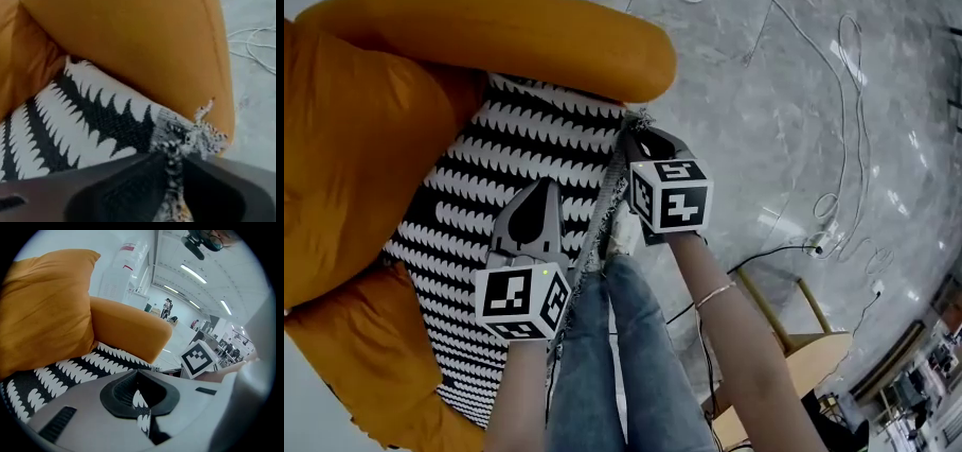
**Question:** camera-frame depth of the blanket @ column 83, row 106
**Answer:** Roughly 18.7cm

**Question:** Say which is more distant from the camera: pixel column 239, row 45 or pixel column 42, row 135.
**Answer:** Pixel column 239, row 45

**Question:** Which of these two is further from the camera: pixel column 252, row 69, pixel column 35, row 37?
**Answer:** Pixel column 252, row 69

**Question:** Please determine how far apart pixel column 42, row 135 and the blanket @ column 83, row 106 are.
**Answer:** Roughly 7.3cm

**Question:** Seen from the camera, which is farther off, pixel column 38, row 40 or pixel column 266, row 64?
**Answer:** Pixel column 266, row 64

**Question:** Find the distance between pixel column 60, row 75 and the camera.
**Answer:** Roughly 26.2cm

